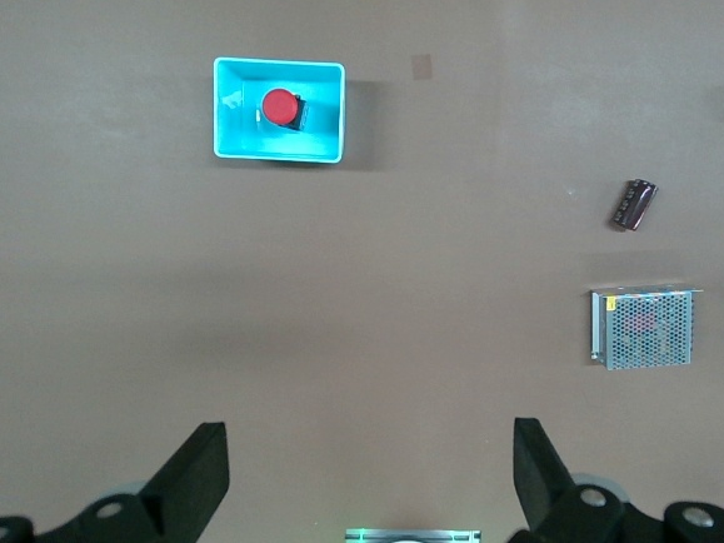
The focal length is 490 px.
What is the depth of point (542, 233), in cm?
62.9
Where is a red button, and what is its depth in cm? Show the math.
Pixel: (279, 105)
Edges: (263, 106), (298, 106)
Size in the image = 298 − 263 = 35 px
Physical size ≈ 3.8 cm
Distance from the camera = focal length × physical size ÷ size in the image = 490 × 3.8 ÷ 35 = 53.2 cm
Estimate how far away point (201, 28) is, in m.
0.586
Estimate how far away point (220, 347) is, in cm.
64.9
